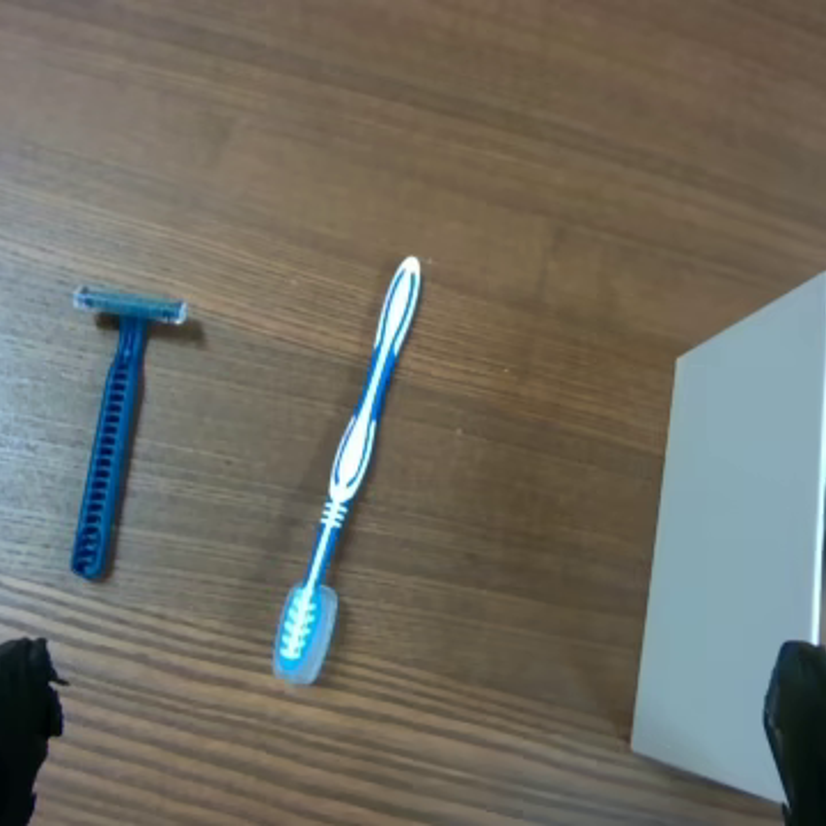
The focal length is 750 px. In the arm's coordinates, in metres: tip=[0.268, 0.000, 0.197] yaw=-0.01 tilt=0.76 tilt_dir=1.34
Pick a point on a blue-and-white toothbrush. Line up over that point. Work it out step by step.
Blue-and-white toothbrush: pixel (308, 616)
Where the gripper would land: (299, 646)
Offset right in the image ~ 0.003 m
Offset up in the image ~ 0.011 m
Image right, in the arm's axes = (cos(yaw), sin(yaw)) = (cos(-0.01), sin(-0.01)) = (1.000, -0.010)
Image up, in the arm's axes = (-sin(yaw), cos(yaw)) = (0.010, 1.000)
Move = offset right * image right + offset up * image up = 0.003 * (1.000, -0.010) + 0.011 * (0.010, 1.000) = (0.003, 0.011) m
Goal = tip + move = (0.268, 0.000) + (0.003, 0.011) = (0.271, 0.011) m
Distance to move = sqrt(0.003**2 + 0.011**2) = 0.011 m
Lined up before the move (within 0.02 m)? 0.011 < 0.02, so yes
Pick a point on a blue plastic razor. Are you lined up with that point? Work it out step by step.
Blue plastic razor: pixel (141, 310)
Where the gripper would land: (299, 646)
Offset right in the image ~ -0.070 m
Offset up in the image ~ 0.127 m
Image right, in the arm's axes = (cos(yaw), sin(yaw)) = (cos(-0.01), sin(-0.01)) = (1.000, -0.010)
Image up, in the arm's axes = (-sin(yaw), cos(yaw)) = (0.010, 1.000)
Move = offset right * image right + offset up * image up = -0.070 * (1.000, -0.010) + 0.127 * (0.010, 1.000) = (-0.069, 0.128) m
Goal = tip + move = (0.268, 0.000) + (-0.069, 0.128) = (0.199, 0.128) m
Distance to move = sqrt((-0.069)**2 + 0.128**2) = 0.145 m
Lined up (within 0.02 m)? 0.145 >= 0.02, so no
